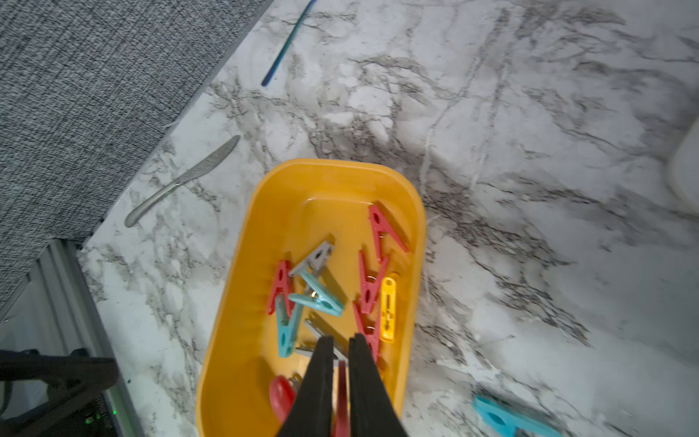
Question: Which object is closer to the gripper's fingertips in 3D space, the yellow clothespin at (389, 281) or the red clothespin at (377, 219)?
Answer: the yellow clothespin

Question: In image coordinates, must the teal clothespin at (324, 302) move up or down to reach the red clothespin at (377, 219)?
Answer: up

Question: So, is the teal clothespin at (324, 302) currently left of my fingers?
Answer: yes

